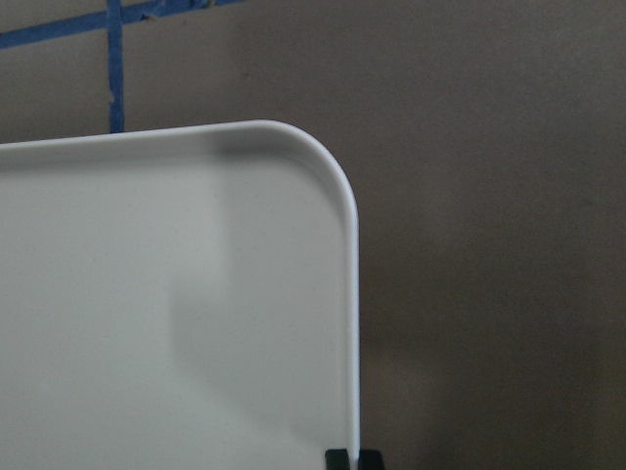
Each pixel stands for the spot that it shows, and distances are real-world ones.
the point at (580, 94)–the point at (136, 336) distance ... 21.6cm
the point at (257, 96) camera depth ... 22.9cm
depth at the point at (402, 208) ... 20.8cm
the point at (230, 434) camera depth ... 19.2cm
